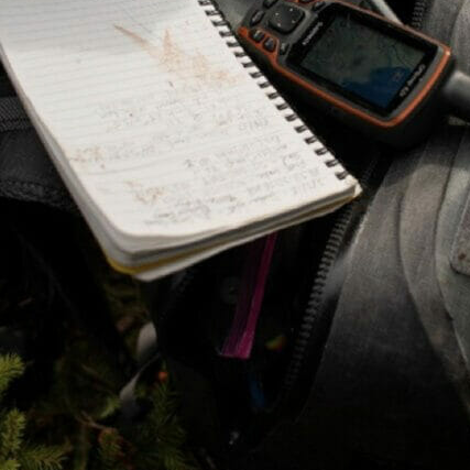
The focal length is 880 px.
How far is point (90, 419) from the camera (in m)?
0.604
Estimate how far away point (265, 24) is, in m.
0.468
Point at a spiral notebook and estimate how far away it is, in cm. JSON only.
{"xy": [157, 117], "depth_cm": 43.8}
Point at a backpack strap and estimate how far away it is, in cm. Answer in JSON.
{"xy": [26, 203], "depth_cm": 49.2}
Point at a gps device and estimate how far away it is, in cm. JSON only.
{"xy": [368, 68], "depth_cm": 43.8}
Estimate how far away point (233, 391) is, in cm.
48.1
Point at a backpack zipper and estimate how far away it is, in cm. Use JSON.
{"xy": [320, 286], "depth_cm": 42.0}
